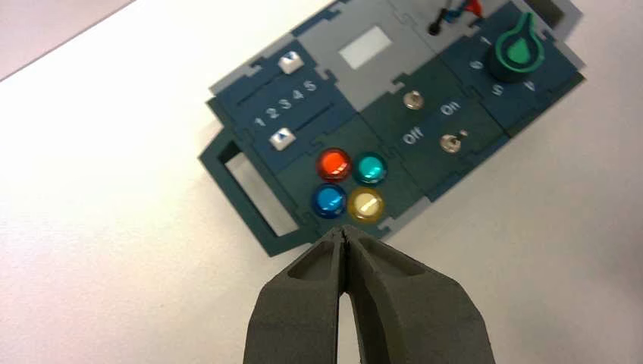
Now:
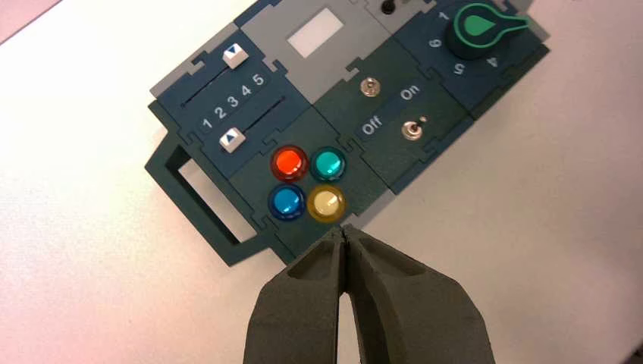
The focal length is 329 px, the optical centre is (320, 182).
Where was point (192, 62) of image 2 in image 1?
[250, 66]
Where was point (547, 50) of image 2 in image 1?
[582, 78]
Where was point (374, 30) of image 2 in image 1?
[420, 49]
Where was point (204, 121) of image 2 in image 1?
[256, 120]
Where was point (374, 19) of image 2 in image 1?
[421, 39]
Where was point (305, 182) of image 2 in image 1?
[347, 183]
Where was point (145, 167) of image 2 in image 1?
[198, 158]
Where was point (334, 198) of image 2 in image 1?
[373, 200]
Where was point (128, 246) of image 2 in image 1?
[167, 233]
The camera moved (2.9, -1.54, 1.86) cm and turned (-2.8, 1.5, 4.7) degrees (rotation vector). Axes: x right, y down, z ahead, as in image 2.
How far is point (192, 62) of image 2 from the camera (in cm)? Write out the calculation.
Match in image 1: (250, 66)
Lens distortion: small
Corrected for the turn = (250, 66) rotated by (2.8, -1.5, -4.7) degrees = (229, 53)
Shift in x = 229 − 192 = 37 px
Pixels from centre = 229 − 320 = -91 px
Depth = (focal length × move right − pixels from centre × move ahead) ÷ shift = (329 × 2.9 − (-91) × 1.86) ÷ 37 = (954.1 − (-169.26)) ÷ 37 = 1123.36 ÷ 37 = 30.4 cm
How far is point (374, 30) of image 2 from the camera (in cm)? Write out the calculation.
Match in image 1: (420, 49)
Lens distortion: small
Corrected for the turn = (420, 49) rotated by (2.8, -1.5, -4.7) degrees = (401, 23)
Shift in x = 401 − 374 = 27 px
Pixels from centre = 401 − 320 = 81 px
Depth = (focal length × move right − pixels from centre × move ahead) ÷ shift = (329 × 2.9 − 81 × 1.86) ÷ 27 = (954.1 − 150.66) ÷ 27 = 803.44 ÷ 27 = 29.8 cm
